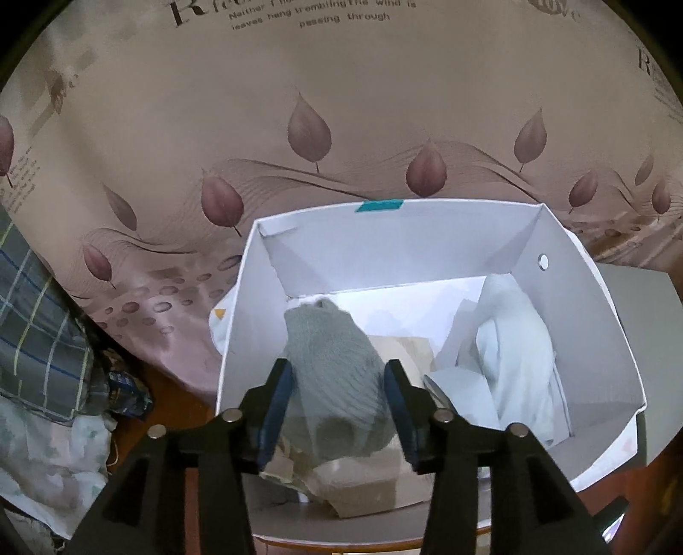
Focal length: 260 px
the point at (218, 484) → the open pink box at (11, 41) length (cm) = not in view
the grey ribbed garment depth (from camera) (cm) = 12.7
distance between the point at (312, 375) and the point at (282, 242) (cm) = 14.6
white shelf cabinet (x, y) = white shelf cabinet not visible
the leaf-print bedspread at (298, 106) camera range (cm) = 23.8
pale blue garment pixel = (512, 341)
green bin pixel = green bin not visible
